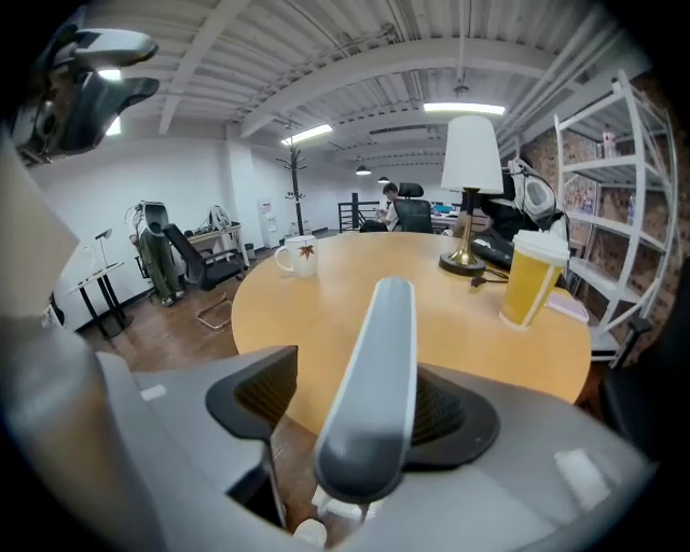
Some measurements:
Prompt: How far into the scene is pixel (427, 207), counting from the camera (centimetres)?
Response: It's about 173 cm away.

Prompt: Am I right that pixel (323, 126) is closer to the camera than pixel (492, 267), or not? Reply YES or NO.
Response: NO

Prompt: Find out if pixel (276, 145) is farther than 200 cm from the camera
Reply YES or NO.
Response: YES

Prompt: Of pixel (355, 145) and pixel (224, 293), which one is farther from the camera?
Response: pixel (355, 145)

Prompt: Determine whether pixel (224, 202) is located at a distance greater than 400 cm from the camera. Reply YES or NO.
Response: NO

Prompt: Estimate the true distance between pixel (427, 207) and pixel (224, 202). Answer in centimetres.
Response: I'd say 368 cm.

